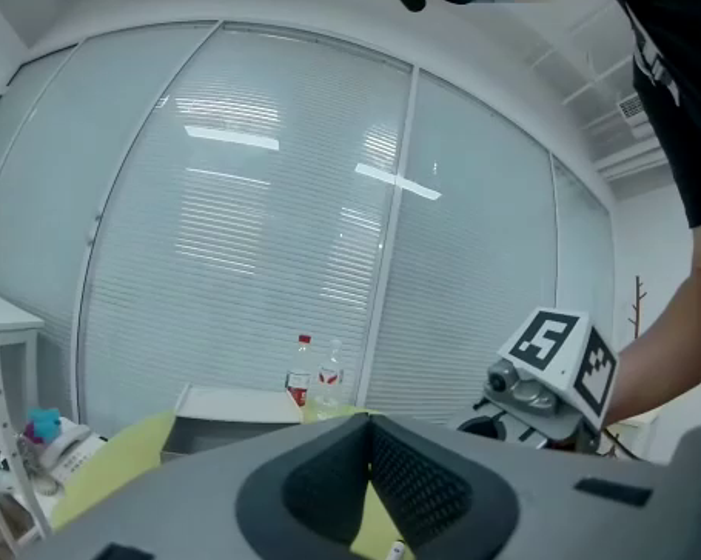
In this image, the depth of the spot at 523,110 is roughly 1362 mm.
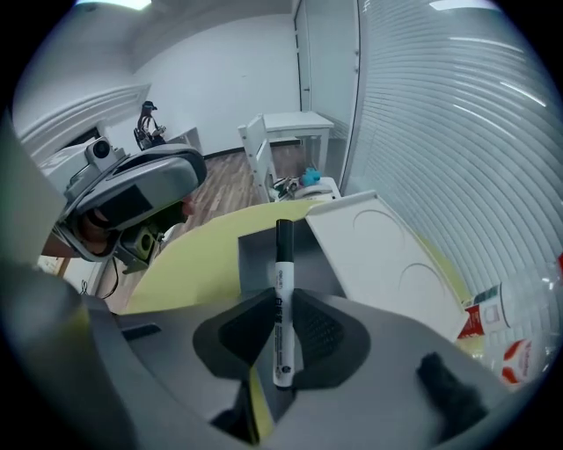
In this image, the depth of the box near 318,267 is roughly 214 mm.
